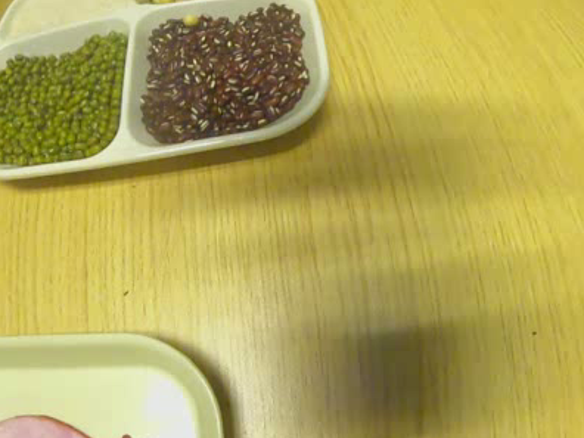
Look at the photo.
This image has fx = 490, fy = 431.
Which of the square cream plate near (171, 410) and the point at (369, 223) is at the front, depth-wise? Use a full sentence.
=> Between the point at (369, 223) and the square cream plate near (171, 410), the nearer to the camera turns out to be the square cream plate near (171, 410).
Camera distance of the point at (249, 300), in inches? Use a full sentence.
=> The camera sees the point at (249, 300) at a depth of 6.1 inches.
For this image, determine the depth of the point at (174, 92). (in inches) Use a full sentence.
=> The z-distance from the camera to the point at (174, 92) is 6.8 inches.
How far is the point at (434, 437) from me, looking through this camera, in inches? Use a full sentence.
=> From where the picture was taken, the point at (434, 437) is about 5.3 inches away.
